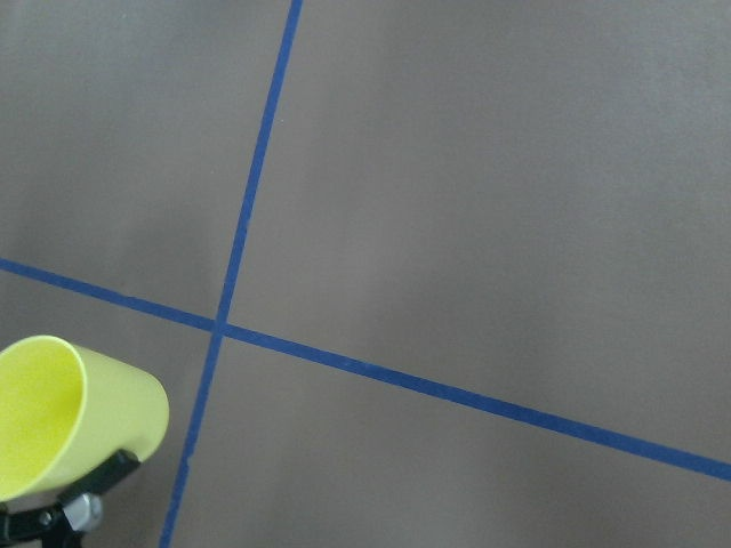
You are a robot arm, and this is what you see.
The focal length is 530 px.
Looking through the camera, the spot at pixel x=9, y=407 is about 291 millimeters away.
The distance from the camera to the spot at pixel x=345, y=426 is 382 millimeters.
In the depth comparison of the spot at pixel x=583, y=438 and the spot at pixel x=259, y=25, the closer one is the spot at pixel x=583, y=438.
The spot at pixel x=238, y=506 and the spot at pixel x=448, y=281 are 231 millimeters apart.
